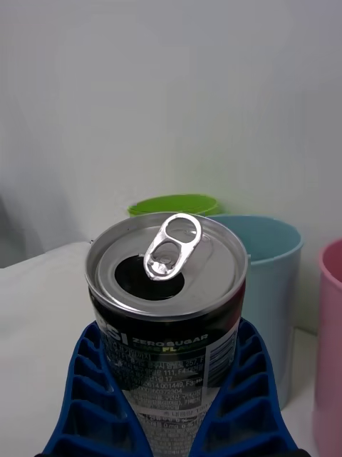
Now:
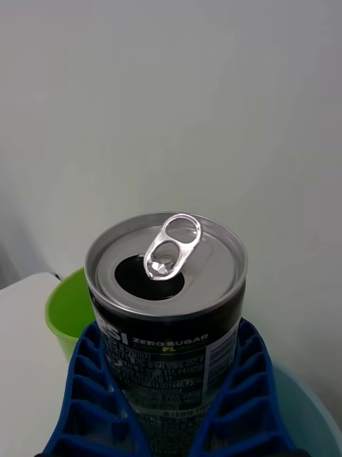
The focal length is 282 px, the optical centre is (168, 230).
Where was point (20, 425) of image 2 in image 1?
[87, 320]
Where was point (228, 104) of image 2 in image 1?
[246, 92]
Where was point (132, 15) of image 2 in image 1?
[192, 44]
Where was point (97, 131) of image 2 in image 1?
[156, 115]
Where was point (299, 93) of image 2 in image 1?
[283, 84]
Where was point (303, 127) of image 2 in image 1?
[285, 101]
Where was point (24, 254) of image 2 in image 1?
[62, 232]
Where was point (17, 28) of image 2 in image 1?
[103, 50]
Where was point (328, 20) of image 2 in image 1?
[295, 50]
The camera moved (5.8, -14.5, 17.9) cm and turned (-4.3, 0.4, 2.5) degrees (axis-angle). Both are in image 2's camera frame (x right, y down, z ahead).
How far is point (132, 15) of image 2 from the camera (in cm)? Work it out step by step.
In image 1: (192, 44)
Lens distortion: too large to triangulate
Depth by eye ≈ 26.7 cm
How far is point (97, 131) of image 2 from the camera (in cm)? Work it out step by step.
In image 1: (156, 115)
Lens distortion: small
Without the rotation = (156, 115) rotated by (4.3, -0.4, -2.5) degrees = (148, 90)
Shift in x = 148 - 97 = 51 px
Pixels from centre = 148 - 168 = -20 px
Depth = (focal length · move right - pixels from centre · move ahead) / shift = (282 · 5.8 - (-20) · 17.9) / 51 = (1635.6 - (-358)) / 51 = 1993.6 / 51 = 39.1 cm
